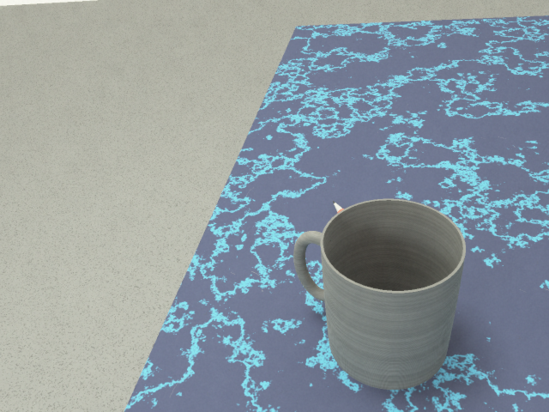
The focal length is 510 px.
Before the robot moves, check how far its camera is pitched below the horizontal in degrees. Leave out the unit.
37

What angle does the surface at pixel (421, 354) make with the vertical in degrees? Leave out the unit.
1

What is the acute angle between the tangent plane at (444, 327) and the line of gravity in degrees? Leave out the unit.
1

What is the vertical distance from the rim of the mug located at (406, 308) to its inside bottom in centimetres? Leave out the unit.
10.6

